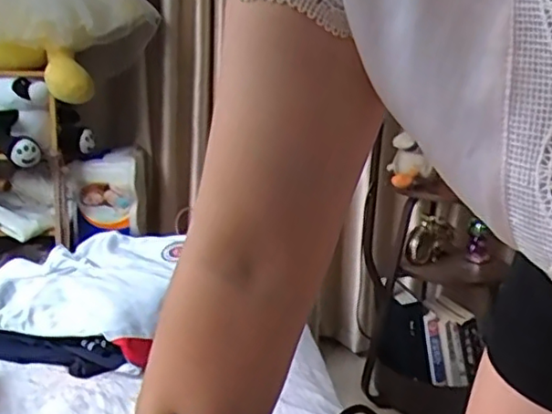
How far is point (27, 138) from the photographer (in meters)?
1.311

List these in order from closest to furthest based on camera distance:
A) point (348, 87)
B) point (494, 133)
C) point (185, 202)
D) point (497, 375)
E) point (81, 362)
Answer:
point (494, 133)
point (348, 87)
point (497, 375)
point (81, 362)
point (185, 202)

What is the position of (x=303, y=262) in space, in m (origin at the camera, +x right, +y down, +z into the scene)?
(0.014, 0.028, 0.306)

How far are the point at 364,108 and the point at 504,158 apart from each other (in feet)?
0.276

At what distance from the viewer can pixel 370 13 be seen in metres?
0.242

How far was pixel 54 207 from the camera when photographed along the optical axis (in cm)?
142.0

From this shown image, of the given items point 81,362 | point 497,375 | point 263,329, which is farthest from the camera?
point 81,362

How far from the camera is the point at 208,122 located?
5.240 ft

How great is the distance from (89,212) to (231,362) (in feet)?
4.106

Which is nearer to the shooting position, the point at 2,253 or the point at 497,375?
the point at 497,375

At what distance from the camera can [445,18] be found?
0.216 metres

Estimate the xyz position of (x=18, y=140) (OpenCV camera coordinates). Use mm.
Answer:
(-543, -140, 1296)

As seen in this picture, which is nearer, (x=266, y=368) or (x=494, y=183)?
(x=494, y=183)

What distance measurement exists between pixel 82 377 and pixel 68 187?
0.748 metres

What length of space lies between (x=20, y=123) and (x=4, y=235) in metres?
0.294

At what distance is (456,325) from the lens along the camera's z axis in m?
1.500

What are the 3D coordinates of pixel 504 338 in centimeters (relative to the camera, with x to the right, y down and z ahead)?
(22.5, 13.0, 60.8)

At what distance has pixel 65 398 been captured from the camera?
2.397 feet

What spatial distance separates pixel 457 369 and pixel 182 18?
110.8 cm

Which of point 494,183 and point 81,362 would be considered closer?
point 494,183

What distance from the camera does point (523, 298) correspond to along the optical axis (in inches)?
24.28

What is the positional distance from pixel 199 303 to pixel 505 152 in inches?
6.50

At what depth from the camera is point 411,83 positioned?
0.237m
